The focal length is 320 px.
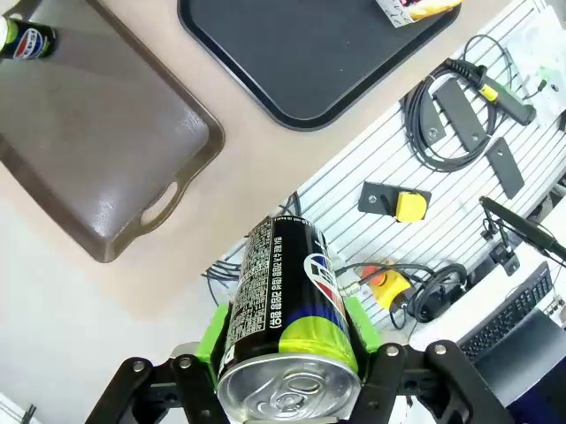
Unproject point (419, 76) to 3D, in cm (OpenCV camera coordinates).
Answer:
(18.9, -19.3, 38.5)

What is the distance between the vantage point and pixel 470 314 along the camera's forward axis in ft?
2.367

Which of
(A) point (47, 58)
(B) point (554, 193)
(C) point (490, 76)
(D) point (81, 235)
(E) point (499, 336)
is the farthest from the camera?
(E) point (499, 336)

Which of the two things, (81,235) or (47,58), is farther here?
(81,235)

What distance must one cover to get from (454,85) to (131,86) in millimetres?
557

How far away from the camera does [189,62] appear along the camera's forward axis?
0.356m

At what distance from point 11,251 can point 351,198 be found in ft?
2.207

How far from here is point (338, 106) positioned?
392 millimetres

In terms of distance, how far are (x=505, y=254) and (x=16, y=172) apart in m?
1.016

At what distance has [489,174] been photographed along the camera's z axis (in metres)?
0.622

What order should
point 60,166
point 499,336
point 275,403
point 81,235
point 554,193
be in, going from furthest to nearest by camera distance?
1. point 499,336
2. point 554,193
3. point 81,235
4. point 60,166
5. point 275,403

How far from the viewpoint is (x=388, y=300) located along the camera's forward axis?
62.5 cm

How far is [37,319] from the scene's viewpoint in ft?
2.068

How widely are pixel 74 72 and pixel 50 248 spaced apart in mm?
292

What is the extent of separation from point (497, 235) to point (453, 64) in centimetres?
42.1

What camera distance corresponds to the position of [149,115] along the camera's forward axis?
37.6cm

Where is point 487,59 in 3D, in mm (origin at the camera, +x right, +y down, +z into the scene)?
(426, -326, 513)

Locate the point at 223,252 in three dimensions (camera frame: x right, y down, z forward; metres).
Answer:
(-0.088, 0.053, 0.469)

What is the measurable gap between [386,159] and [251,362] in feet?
1.837

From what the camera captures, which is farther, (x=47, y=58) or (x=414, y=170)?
(x=414, y=170)

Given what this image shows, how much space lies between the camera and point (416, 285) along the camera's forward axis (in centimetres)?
69.1

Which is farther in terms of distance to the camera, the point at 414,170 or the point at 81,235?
the point at 414,170

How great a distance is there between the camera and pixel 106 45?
331 mm
